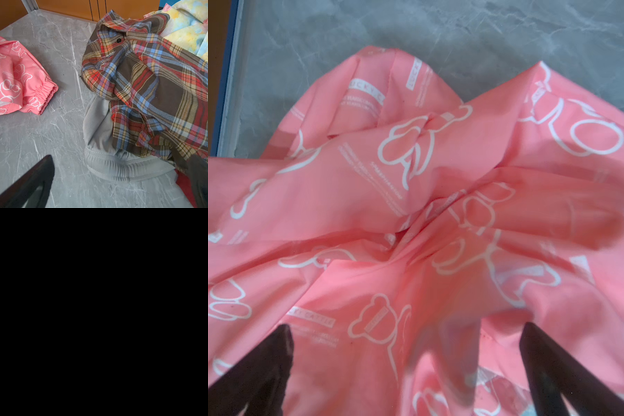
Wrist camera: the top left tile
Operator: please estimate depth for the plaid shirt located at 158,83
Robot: Roughly 20.5 cm
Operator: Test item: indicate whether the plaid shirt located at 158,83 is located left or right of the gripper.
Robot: Right
